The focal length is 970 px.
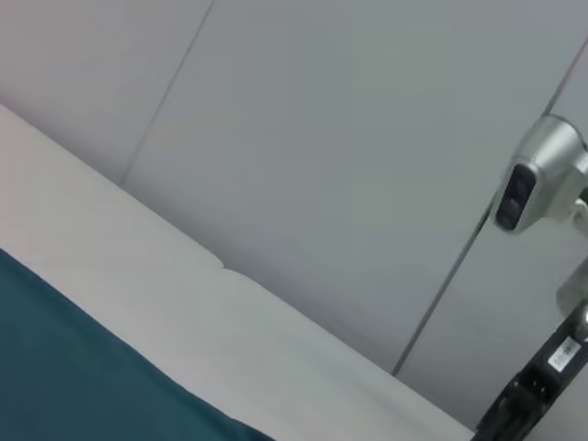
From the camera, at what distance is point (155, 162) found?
3.601ft

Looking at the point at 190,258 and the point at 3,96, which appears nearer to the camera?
the point at 190,258

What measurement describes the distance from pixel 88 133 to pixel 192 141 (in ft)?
0.45

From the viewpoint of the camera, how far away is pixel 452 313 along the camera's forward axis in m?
0.96

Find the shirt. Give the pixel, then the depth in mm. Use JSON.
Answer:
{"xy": [34, 429], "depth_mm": 507}

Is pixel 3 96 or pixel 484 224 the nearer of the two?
pixel 484 224

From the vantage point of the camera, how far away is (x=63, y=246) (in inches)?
31.73

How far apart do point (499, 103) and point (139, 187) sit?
0.41 meters

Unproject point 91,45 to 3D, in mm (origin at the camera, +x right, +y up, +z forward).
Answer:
(-232, 202, 1135)

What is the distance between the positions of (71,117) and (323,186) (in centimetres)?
32.7

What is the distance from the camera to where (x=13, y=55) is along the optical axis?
117.7cm

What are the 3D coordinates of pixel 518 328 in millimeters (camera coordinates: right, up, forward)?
(216, -104, 928)

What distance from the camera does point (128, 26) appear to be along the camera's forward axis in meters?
1.12

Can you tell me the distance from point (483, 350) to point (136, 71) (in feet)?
1.63

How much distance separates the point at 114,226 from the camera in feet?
3.07

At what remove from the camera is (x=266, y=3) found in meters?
1.05

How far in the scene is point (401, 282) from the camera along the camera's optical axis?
978 millimetres
